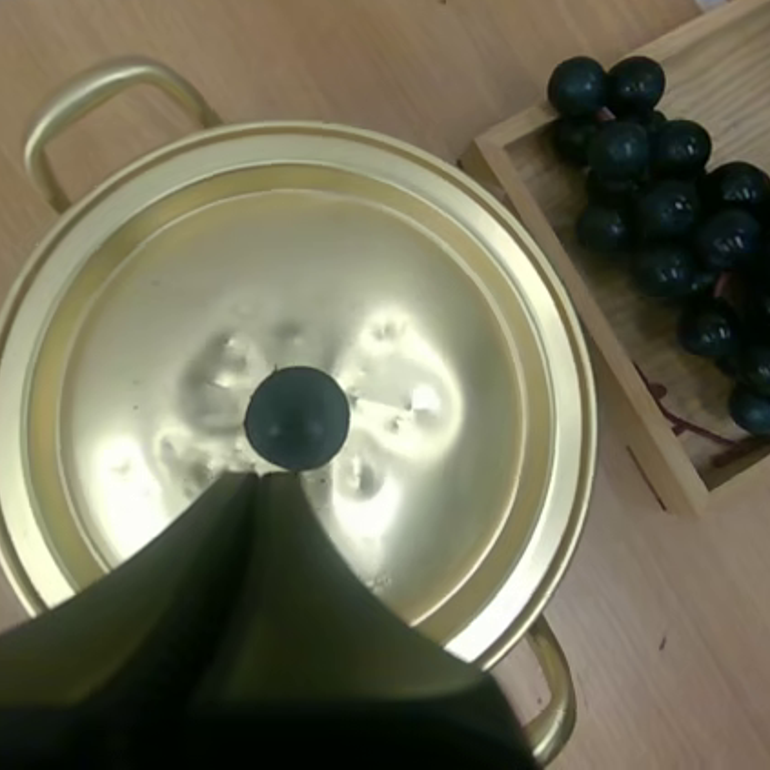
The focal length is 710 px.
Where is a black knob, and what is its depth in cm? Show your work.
Pixel: (297, 415)
Opposite edges: (253, 395), (344, 440)
Size in the image = √((344 − 253)² + (440 − 395)²) = 102 px
True size ≈ 2.5 cm
Distance = focal length × true size ÷ size in the image = 710 × 2.5 ÷ 102 = 17.4 cm
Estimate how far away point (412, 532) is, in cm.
19.6
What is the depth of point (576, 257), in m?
0.272
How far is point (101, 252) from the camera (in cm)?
19.7
